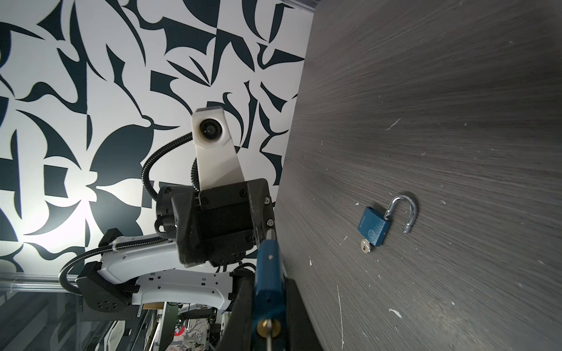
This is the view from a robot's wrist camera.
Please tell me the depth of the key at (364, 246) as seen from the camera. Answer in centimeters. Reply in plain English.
The range from the camera to the key at (364, 246) is 27.4 cm.

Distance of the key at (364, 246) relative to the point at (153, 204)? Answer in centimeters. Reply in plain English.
The key at (364, 246) lies at a distance from the point at (153, 204) of about 69.0 cm.

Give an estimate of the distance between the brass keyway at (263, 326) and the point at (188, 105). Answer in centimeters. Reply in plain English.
The 3D distance between the brass keyway at (263, 326) and the point at (188, 105) comes to 69.6 cm.

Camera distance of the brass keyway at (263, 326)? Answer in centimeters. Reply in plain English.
From the lens, the brass keyway at (263, 326) is about 7.0 cm away.

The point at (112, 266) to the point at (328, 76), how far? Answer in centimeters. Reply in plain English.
The vector from the point at (112, 266) to the point at (328, 76) has a length of 55.4 cm.

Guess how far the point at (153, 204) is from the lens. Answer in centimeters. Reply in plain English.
Seen from the camera, the point at (153, 204) lies at a depth of 70.1 cm.

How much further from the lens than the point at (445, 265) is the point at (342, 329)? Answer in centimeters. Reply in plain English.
Along the optical axis, the point at (342, 329) lies beyond the point at (445, 265) by 11.7 cm.

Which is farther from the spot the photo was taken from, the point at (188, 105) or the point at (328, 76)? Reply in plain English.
Measured from the camera, the farther of the point at (188, 105) and the point at (328, 76) is the point at (188, 105).

